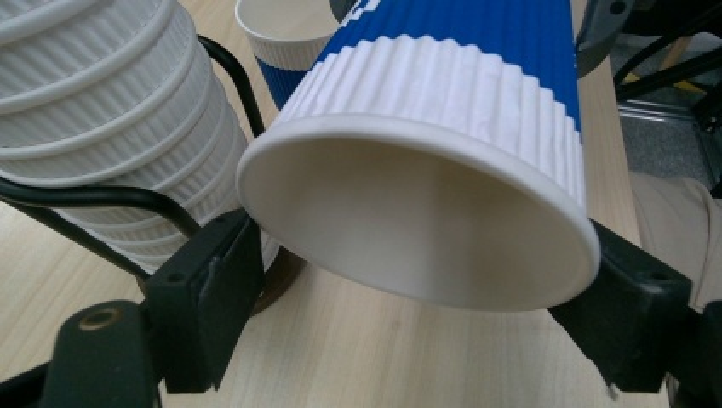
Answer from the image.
By my estimate, the spot at pixel 138,19 is 9.7 cm from the camera.
The spot at pixel 697,288 sits deeper in the scene than the spot at pixel 222,211, by 14.6 cm.
The spot at pixel 131,107 lies at roughly 10.4 cm from the camera.
Looking at the spot at pixel 33,317 and the spot at pixel 639,97, the one further back is the spot at pixel 639,97.
From where the picture was taken, the spot at pixel 257,359 is about 21.0 cm away.
The 3D distance between the spot at pixel 131,107 and the spot at pixel 33,317 comes to 20.4 cm.
